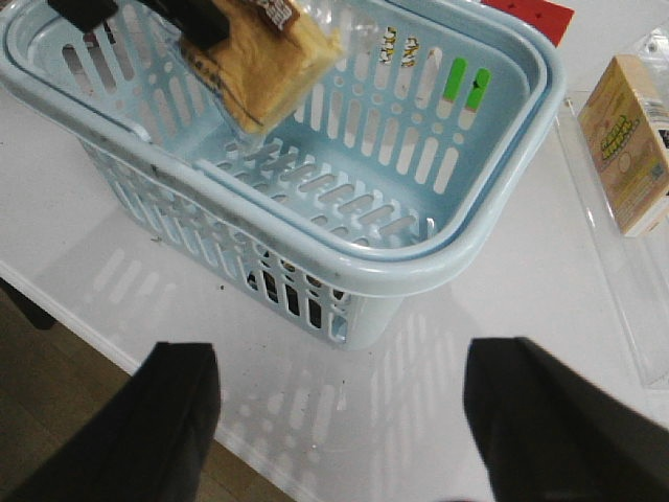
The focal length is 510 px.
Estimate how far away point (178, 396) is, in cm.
9.1
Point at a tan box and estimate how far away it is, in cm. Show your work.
Location: (623, 119)
Edges: (606, 69), (661, 220)
Size in the image = √((661 − 606)² + (220 − 69)²) = 161 px
Physical size ≈ 15.9 cm
Distance from the camera = focal length × physical size / size in the image = 510 × 15.9 / 161 = 50.4 cm
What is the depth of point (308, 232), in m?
0.242
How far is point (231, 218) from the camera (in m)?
0.256
